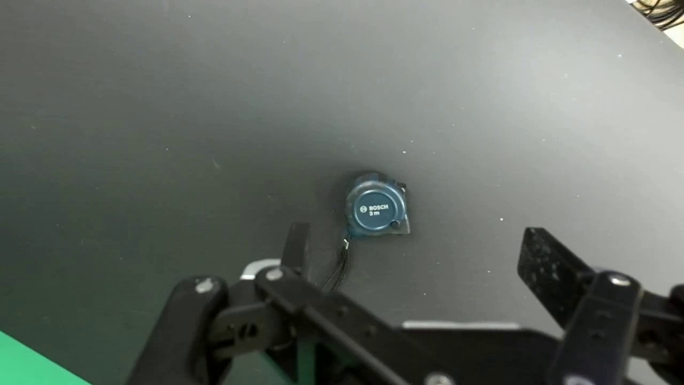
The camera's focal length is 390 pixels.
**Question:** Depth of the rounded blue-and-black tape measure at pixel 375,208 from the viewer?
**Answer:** 37.4 centimetres

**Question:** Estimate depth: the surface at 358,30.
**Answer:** 36.5 centimetres

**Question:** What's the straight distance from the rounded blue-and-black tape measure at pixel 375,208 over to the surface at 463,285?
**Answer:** 14.1 centimetres

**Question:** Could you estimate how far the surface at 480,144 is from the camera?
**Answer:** 38.3 centimetres

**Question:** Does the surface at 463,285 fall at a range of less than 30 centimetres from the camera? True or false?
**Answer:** False

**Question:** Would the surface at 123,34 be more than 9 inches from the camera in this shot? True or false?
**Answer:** True

